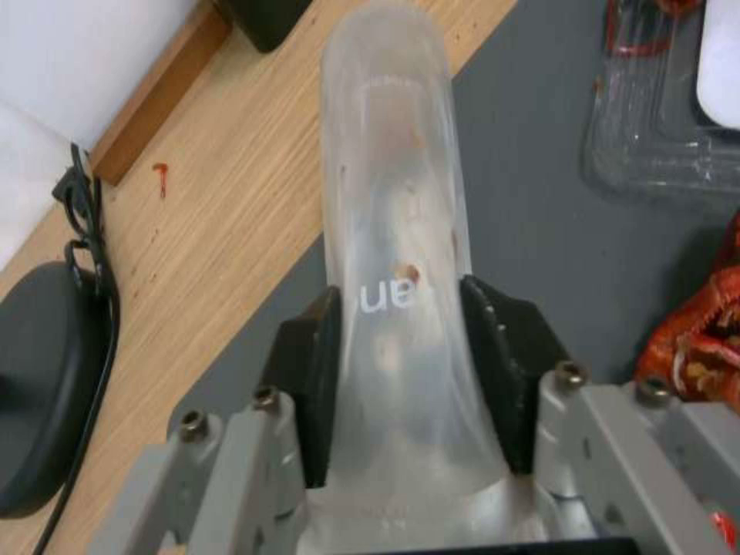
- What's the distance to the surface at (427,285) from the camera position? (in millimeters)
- 126 millimeters.
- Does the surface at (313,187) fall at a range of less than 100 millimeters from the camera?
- Nope.
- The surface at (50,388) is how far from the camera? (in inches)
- 10.6 inches.
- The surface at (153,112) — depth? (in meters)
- 0.327 meters.
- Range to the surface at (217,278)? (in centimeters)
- 26.0 centimeters.
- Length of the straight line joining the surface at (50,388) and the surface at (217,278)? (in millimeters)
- 140 millimeters.
